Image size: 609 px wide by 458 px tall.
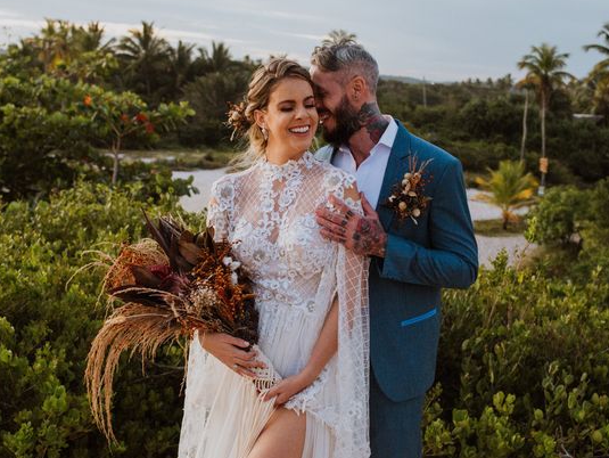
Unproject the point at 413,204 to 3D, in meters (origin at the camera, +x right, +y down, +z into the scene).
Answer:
(0.37, -0.08, 2.87)

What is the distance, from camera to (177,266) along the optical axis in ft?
9.36

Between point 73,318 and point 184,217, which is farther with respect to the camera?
point 184,217

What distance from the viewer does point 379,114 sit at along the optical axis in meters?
3.07

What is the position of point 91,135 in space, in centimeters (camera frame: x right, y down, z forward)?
(-261, -115, 1035)

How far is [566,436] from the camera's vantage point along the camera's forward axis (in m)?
4.53

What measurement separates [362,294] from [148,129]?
320 inches

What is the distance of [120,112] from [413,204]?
813 centimetres

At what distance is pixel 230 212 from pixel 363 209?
51 cm

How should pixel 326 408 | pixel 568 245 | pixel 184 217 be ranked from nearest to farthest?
1. pixel 326 408
2. pixel 184 217
3. pixel 568 245

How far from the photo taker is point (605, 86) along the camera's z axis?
48213 millimetres

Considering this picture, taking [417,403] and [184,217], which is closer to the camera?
[417,403]

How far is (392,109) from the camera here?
4294 centimetres

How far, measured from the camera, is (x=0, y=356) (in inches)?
154

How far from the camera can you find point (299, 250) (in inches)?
111

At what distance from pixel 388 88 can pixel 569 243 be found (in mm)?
49392

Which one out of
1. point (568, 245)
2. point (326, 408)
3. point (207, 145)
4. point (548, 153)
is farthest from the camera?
point (548, 153)

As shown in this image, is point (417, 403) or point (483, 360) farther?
point (483, 360)

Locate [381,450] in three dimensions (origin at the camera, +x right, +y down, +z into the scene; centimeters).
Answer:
(27, 78, 301)

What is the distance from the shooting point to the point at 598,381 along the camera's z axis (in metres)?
5.11

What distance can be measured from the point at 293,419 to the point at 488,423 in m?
1.78

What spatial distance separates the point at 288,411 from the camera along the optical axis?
284cm

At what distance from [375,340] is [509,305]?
2724 mm
